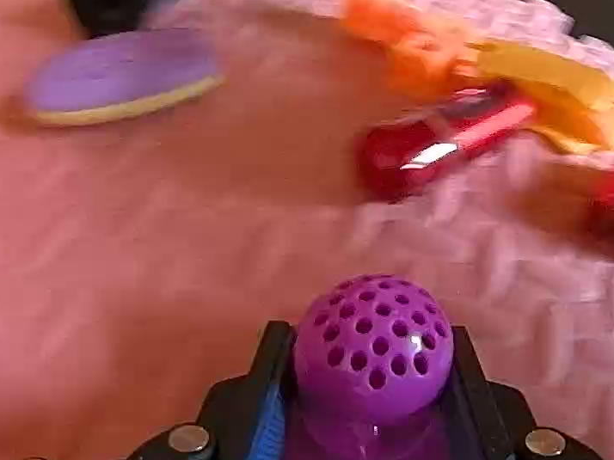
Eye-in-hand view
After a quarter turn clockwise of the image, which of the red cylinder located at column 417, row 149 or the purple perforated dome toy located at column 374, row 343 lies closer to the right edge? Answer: the red cylinder
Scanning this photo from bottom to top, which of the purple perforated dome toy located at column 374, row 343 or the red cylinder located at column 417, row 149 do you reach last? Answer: the red cylinder
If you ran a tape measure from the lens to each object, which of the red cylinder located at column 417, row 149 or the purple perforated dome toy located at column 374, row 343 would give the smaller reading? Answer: the purple perforated dome toy
